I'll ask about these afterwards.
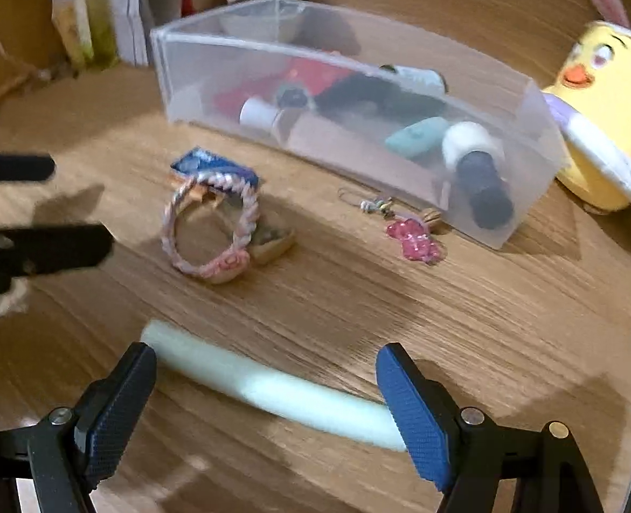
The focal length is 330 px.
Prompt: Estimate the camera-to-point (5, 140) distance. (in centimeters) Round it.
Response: 21

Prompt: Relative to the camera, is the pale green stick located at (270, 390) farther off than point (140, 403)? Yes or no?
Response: Yes.

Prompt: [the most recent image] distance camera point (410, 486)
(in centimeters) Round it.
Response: 10

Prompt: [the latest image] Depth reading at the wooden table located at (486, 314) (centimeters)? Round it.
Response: 15

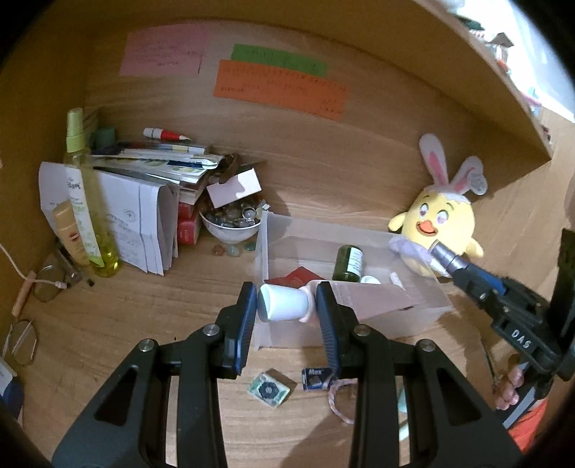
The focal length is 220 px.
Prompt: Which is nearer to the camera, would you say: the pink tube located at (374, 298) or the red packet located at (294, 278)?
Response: pink tube

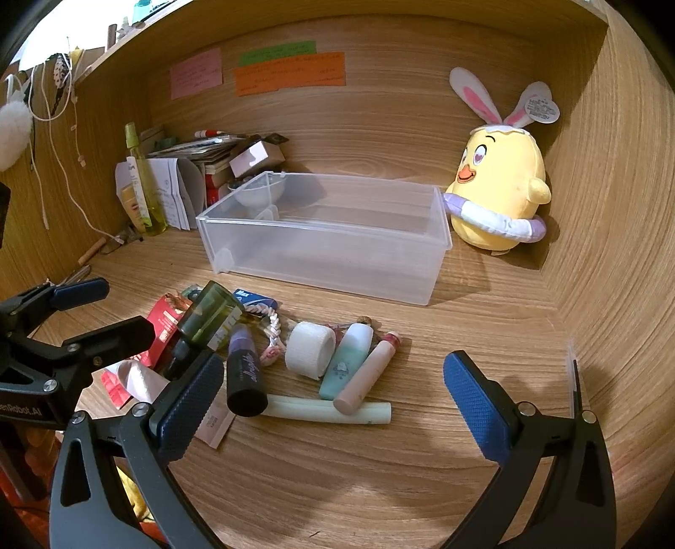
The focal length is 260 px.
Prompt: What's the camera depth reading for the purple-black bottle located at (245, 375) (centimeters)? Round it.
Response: 15

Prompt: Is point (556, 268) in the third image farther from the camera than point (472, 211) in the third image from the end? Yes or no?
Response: Yes.

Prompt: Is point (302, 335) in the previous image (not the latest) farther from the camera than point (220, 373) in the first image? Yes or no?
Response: Yes.

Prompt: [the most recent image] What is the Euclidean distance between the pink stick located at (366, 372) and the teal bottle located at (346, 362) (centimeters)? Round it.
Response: 2

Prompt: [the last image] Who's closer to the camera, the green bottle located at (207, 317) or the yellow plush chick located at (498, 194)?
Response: green bottle

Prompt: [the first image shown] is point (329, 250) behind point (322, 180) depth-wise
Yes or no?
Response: No.

